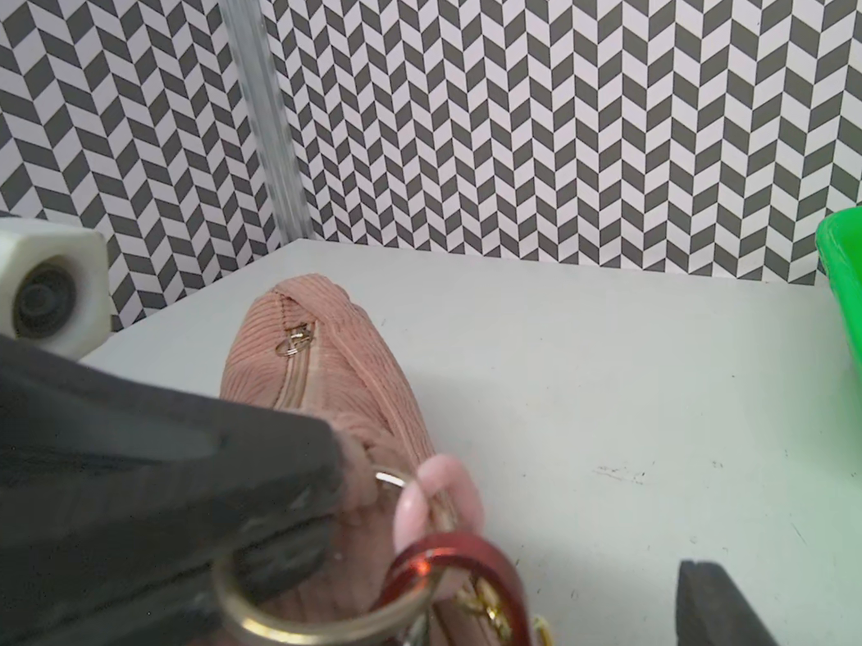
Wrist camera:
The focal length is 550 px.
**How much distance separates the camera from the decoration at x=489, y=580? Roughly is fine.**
about 0.09 m

